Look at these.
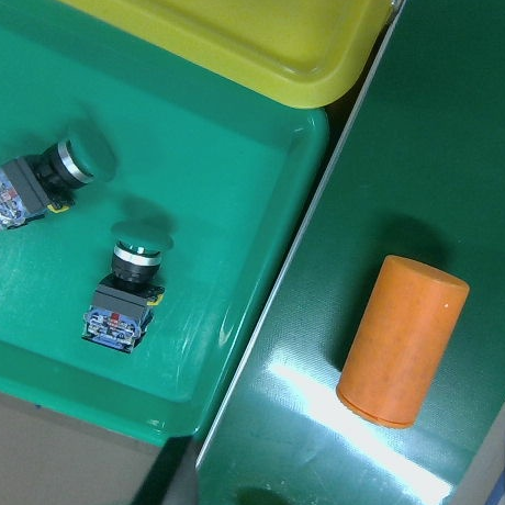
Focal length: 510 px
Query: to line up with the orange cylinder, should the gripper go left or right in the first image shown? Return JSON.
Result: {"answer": "right"}
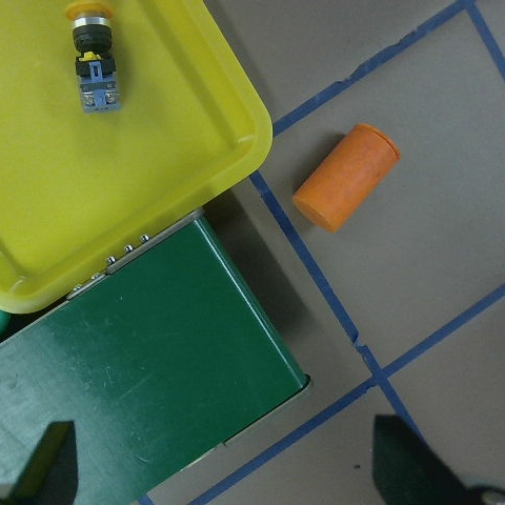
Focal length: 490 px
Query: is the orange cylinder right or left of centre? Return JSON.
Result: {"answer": "right"}
